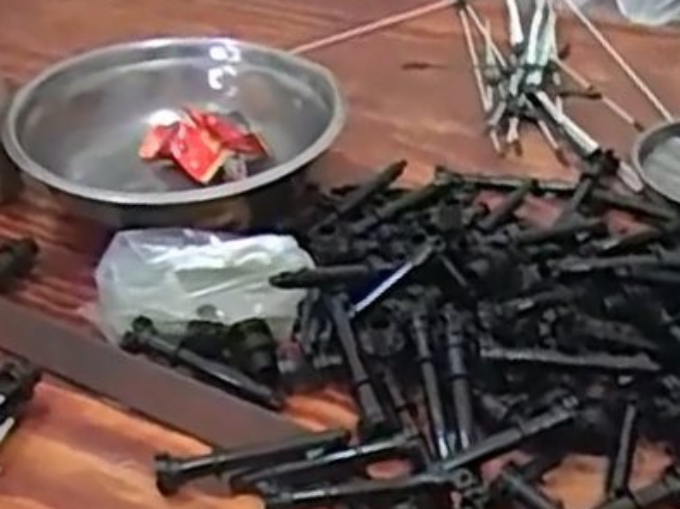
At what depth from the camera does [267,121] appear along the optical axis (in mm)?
883

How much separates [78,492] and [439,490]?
0.608 ft

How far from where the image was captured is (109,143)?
897mm

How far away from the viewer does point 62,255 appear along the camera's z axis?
77.4 centimetres

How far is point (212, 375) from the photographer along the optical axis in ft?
2.12

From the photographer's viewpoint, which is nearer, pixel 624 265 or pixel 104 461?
pixel 104 461

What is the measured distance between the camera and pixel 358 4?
113.3 cm

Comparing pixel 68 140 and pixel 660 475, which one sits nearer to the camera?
pixel 660 475

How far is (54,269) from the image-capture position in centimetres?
76.3

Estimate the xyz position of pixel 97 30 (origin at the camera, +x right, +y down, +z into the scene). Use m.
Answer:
(-0.246, -0.228, 1.166)

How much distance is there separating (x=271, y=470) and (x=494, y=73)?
47.8 cm

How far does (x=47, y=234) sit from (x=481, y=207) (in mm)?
297

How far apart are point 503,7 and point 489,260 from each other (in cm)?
48.0

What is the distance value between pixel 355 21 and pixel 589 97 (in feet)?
0.94

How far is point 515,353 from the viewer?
62.4 centimetres

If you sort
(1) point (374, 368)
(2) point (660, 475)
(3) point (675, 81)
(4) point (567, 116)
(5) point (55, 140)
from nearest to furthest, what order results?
(2) point (660, 475) < (1) point (374, 368) < (5) point (55, 140) < (4) point (567, 116) < (3) point (675, 81)

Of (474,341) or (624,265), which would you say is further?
(624,265)

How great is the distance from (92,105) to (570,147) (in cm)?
37.4

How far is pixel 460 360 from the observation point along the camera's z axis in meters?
0.61

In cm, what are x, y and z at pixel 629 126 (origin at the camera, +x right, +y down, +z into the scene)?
(21.4, -9.5, 87.5)

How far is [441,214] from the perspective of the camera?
756mm

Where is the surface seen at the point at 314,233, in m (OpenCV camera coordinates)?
(-0.016, -0.014, 0.730)

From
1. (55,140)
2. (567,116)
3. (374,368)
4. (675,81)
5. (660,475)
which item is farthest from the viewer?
(675,81)
